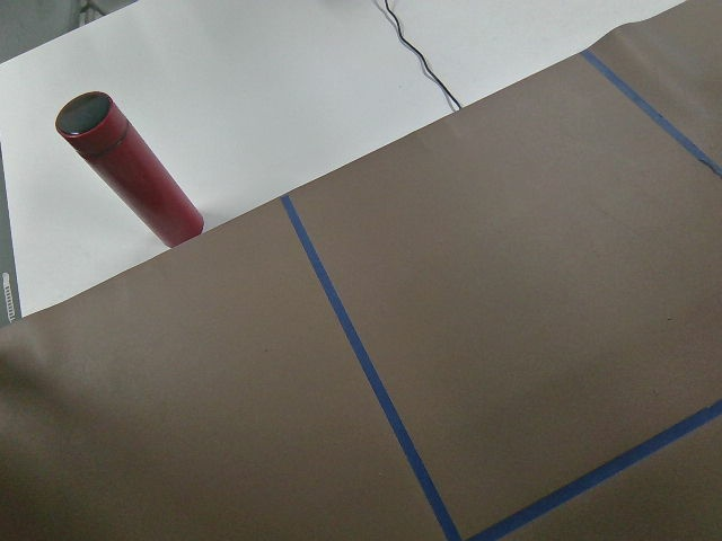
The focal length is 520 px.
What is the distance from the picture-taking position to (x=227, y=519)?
44.8cm

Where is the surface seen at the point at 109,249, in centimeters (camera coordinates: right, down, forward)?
(-35.7, -3.4, 74.4)

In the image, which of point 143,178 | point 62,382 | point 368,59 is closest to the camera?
point 62,382

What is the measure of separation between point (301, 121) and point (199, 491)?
21.43 inches

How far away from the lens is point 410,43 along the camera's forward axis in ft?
2.76

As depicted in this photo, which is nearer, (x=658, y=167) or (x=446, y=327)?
(x=446, y=327)

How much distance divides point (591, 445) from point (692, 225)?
0.24 metres

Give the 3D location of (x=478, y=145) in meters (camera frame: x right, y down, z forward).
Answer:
(0.132, -0.144, 0.590)

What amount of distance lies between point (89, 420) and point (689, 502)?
52.9cm

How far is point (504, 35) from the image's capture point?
2.667 feet

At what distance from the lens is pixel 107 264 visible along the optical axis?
73.3 cm

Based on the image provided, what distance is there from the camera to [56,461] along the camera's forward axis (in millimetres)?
497

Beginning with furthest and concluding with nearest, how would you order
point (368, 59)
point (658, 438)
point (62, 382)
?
point (368, 59)
point (62, 382)
point (658, 438)

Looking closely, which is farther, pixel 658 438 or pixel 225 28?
pixel 225 28

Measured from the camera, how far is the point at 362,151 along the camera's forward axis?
75.1 cm

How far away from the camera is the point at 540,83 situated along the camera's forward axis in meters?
0.62

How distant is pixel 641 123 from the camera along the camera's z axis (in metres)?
0.57

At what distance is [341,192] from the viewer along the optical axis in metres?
0.59

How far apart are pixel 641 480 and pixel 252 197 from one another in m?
0.57

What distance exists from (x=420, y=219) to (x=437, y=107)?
28.1 cm

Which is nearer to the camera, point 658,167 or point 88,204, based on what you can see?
point 658,167

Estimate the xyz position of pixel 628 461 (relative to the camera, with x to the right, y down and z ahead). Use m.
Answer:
(0.214, 0.151, 0.419)

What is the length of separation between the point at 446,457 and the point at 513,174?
0.996 feet
